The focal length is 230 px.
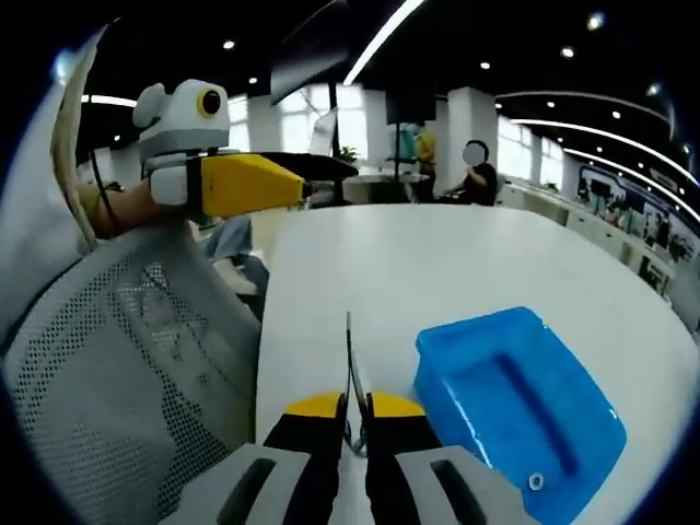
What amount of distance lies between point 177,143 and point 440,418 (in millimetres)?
252

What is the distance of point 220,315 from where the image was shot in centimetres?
19.2

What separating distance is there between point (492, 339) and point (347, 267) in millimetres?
234

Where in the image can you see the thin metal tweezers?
[350,361]

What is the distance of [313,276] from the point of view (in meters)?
0.330

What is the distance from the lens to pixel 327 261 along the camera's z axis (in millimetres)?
368

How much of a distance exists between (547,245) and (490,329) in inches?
21.30

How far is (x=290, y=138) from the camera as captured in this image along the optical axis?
3426 millimetres

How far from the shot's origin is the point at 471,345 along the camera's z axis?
6.65 inches

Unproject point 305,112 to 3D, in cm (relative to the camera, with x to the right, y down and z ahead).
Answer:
(-84.9, -295.8, 323.1)

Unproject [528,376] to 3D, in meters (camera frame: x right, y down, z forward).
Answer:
(0.156, 0.087, 0.149)

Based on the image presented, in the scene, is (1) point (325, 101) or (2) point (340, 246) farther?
(1) point (325, 101)

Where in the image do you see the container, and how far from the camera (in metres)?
(514, 405), 0.135 metres

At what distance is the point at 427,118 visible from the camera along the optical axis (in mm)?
1336

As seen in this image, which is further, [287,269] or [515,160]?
[515,160]

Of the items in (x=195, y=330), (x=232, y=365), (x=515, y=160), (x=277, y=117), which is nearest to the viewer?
(x=195, y=330)

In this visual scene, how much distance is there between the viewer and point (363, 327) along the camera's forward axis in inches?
9.25

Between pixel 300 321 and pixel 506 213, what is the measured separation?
0.909 metres

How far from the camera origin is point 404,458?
0.161 feet
